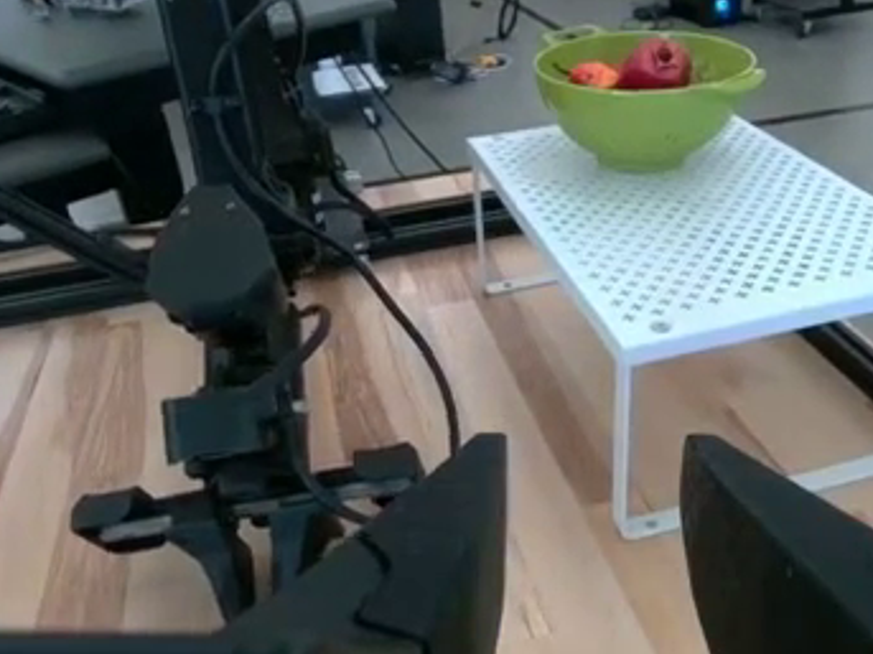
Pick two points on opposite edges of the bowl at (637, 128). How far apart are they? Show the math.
True size ~ 12.8 cm
Opposite edges: (541, 94), (736, 106)
Size in pixels = sqrt((736 - 541)**2 + (106 - 94)**2) = 195 px
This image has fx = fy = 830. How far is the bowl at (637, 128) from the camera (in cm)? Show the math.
Depth = focal length * true size / size in pixels = 830 * 12.8 / 195 = 54.5 cm
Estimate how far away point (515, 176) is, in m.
0.590
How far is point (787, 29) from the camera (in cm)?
492.7
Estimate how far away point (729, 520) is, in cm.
8.6
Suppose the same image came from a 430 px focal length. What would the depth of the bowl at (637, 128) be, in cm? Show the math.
Depth = focal length * true size / size in pixels = 430 * 12.8 / 195 = 28.2 cm
